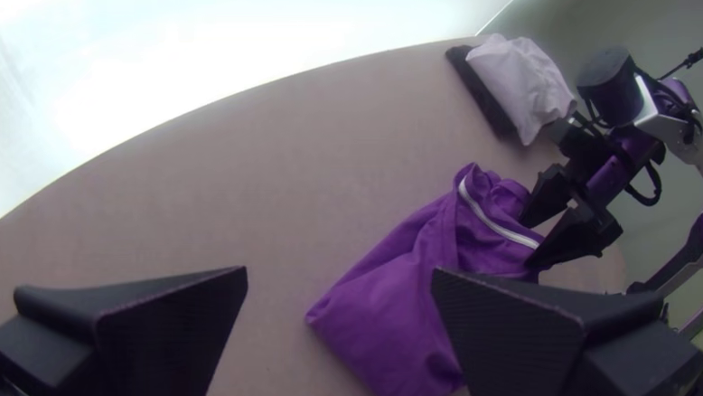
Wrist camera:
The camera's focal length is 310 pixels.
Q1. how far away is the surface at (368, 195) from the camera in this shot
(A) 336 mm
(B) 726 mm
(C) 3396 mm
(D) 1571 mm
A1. A

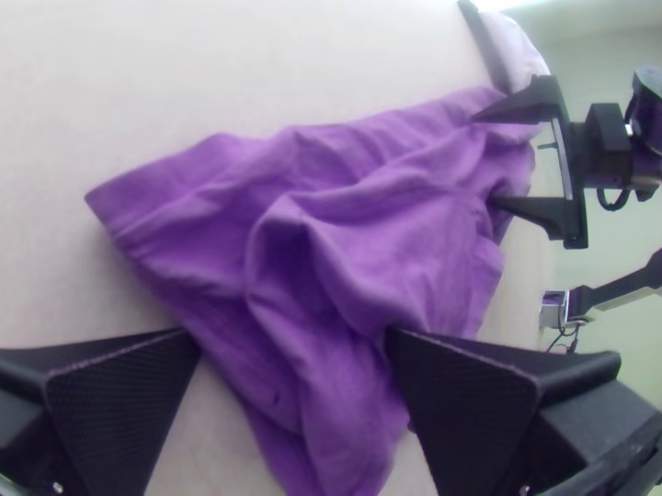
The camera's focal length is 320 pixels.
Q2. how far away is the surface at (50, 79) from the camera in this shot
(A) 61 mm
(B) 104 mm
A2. A

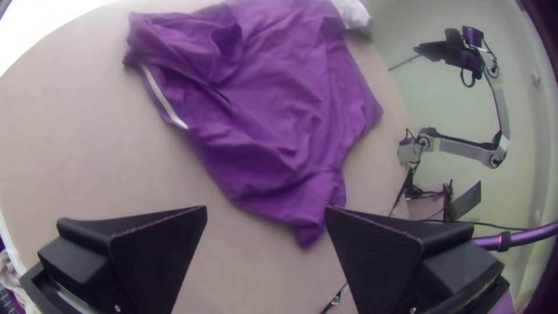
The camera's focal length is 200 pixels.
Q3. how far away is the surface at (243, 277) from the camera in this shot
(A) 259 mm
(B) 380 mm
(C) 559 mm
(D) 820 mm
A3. A

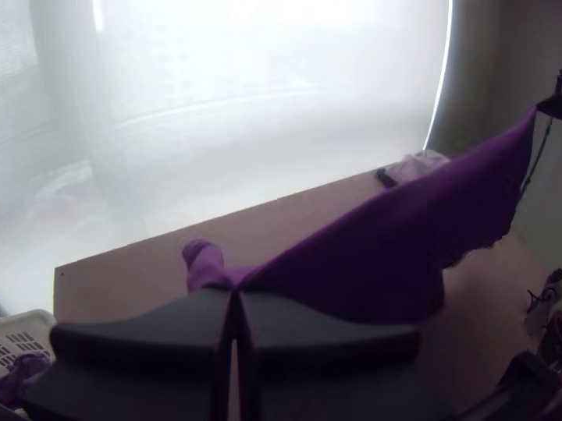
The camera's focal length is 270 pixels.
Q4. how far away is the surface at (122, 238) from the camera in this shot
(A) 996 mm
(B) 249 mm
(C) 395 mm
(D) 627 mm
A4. D

